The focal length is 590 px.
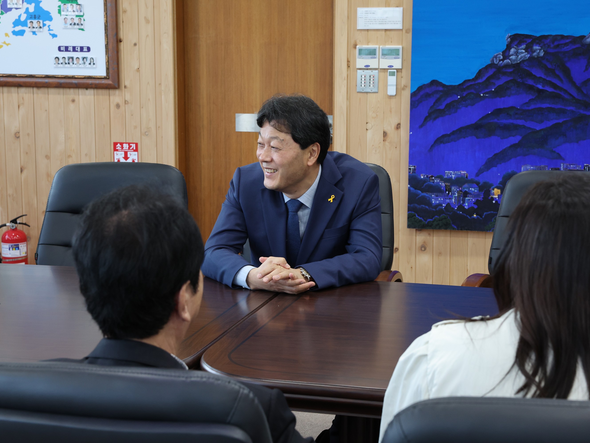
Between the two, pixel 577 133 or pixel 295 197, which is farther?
pixel 577 133

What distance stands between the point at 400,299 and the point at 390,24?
7.48 feet

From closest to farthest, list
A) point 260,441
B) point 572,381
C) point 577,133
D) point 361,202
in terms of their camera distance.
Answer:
point 260,441 < point 572,381 < point 361,202 < point 577,133

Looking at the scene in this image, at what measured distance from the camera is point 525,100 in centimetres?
335

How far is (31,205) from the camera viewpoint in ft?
13.2

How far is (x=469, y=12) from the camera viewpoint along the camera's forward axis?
10.9 feet

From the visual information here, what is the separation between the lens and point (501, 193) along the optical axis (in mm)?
3448

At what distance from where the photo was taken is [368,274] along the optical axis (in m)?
1.88

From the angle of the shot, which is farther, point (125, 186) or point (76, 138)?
point (76, 138)

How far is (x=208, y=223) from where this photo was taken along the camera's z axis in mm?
4089

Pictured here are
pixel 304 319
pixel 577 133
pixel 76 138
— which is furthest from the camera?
pixel 76 138

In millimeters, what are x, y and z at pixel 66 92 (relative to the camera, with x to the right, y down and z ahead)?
(-1530, -862, 3899)

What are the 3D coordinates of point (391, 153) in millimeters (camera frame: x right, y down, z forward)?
(584, -415, 3579)

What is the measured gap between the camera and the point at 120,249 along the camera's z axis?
2.46 feet

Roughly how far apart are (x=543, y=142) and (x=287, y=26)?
1707mm

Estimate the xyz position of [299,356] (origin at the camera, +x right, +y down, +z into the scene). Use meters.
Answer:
(0.01, 0.28, 1.22)

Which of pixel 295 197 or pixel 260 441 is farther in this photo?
pixel 295 197

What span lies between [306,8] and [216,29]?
61cm

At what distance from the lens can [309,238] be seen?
207 cm

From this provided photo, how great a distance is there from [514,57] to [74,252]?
3105 millimetres

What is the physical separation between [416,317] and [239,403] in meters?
1.01

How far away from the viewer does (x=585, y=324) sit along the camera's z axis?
29.7 inches

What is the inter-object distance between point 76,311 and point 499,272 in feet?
3.60
